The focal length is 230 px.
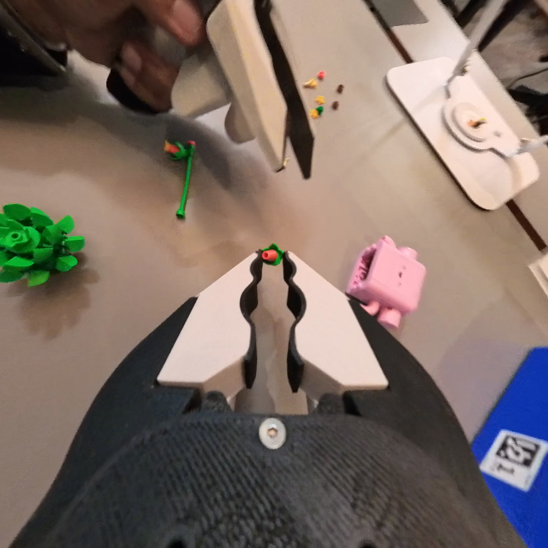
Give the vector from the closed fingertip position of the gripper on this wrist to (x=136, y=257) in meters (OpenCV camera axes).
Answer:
(-0.103, 0.002, 0.018)

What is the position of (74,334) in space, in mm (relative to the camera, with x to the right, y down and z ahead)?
(-130, 39, 149)

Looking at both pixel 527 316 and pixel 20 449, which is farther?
pixel 527 316

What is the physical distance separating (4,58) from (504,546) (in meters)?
0.328

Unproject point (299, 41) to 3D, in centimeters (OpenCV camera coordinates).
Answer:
(3.1, -28.1, 27.8)

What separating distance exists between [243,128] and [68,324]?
0.578 ft

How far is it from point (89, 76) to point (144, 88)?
89 millimetres

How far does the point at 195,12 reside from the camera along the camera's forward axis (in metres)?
0.105

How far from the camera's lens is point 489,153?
1.017 ft

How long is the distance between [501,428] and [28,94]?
1.539ft

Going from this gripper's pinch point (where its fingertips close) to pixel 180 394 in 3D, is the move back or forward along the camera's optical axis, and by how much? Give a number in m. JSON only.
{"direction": "back", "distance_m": 0.092}

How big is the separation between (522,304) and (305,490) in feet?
1.141

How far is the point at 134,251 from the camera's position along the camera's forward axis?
0.172 m

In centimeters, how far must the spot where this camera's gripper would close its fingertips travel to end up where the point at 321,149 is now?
15.7

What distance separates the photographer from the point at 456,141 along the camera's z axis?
0.299 metres

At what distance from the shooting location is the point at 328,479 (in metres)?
0.043

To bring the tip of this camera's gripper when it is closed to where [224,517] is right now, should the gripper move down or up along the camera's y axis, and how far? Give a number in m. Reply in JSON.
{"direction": "down", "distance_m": 0.056}

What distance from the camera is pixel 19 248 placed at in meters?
0.126

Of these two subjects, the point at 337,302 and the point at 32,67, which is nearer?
the point at 337,302

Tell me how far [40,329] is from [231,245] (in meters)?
0.135

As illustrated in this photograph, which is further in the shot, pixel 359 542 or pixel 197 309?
pixel 197 309

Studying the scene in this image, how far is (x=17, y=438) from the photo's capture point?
5.12 inches

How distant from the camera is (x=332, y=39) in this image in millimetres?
294

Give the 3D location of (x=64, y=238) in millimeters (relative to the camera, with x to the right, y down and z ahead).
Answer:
(-132, -22, 145)

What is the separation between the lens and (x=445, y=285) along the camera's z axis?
238 millimetres

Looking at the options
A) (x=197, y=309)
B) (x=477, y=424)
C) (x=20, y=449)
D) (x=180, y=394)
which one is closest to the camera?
(x=180, y=394)

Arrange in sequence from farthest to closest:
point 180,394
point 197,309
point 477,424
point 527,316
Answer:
point 527,316 > point 477,424 > point 197,309 > point 180,394
